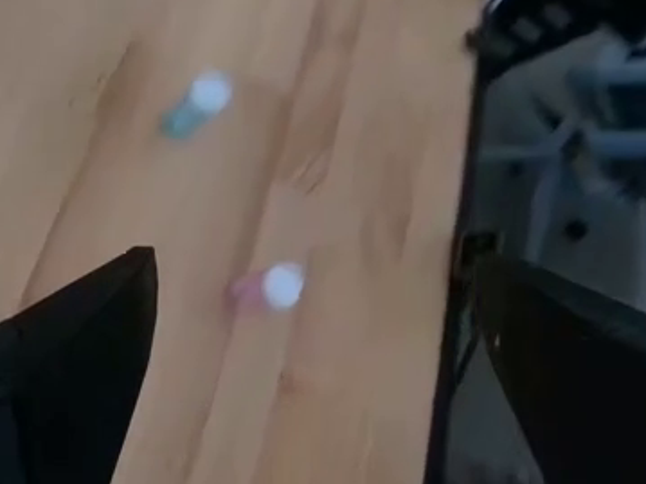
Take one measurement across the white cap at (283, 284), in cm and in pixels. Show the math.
True span ≈ 2.8 cm
Endpoints: (283, 263), (283, 308)
Apparent span = 308 - 263 = 45 px
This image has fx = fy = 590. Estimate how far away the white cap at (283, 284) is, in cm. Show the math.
Depth = focal length * true span / apparent span = 590 * 2.8 / 45 = 36.7 cm
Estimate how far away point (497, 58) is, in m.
0.64
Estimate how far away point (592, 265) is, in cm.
208.1
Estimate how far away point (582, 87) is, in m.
1.46
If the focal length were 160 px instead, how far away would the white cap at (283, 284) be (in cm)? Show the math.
Depth = focal length * true span / apparent span = 160 * 2.8 / 45 = 10.0 cm
